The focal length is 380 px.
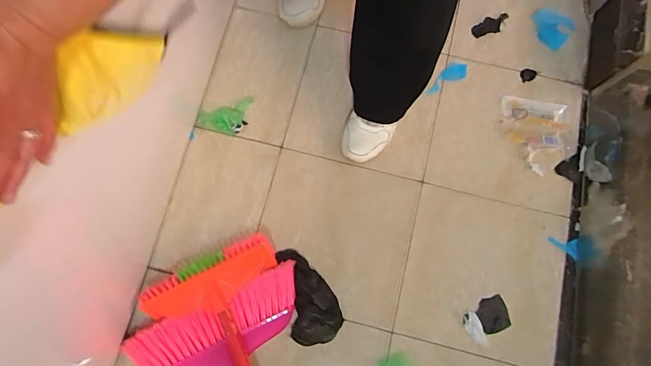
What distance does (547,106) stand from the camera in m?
0.82

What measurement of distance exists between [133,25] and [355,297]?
56.2 centimetres

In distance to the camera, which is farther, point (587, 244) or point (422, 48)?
point (587, 244)

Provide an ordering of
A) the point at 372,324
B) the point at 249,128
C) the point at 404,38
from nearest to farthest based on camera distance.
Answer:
the point at 404,38 < the point at 372,324 < the point at 249,128

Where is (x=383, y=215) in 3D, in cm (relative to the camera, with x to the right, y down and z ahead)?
(11.5, 6.5, 75.1)

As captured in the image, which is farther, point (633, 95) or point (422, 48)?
point (633, 95)

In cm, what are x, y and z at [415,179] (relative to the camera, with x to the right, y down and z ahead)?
(18.3, -0.8, 76.9)

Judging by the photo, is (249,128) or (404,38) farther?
(249,128)

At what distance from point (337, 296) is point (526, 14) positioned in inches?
29.80

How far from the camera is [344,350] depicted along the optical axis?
69.5 cm

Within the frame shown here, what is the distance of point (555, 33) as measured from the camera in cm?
83.1

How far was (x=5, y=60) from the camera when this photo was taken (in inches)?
10.07

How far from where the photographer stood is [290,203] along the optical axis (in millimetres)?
770

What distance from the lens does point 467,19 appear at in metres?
0.85

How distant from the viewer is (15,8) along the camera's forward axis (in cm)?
25.6

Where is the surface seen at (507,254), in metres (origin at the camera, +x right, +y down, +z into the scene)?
(0.351, 0.138, 0.728)

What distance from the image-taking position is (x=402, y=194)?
0.76 m

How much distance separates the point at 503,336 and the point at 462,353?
81mm

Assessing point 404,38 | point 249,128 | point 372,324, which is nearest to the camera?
point 404,38

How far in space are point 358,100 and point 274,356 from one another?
50.0 centimetres

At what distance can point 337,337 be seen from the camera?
2.311ft

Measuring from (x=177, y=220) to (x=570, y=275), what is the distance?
763 mm

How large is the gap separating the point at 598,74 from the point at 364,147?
1.672 ft
